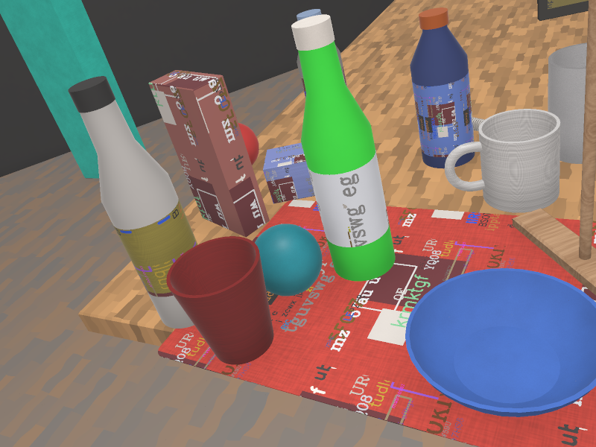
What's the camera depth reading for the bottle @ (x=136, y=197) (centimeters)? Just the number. 44.4
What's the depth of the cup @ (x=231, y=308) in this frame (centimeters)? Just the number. 41.8
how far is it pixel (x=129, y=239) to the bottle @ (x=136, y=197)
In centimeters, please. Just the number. 4.2
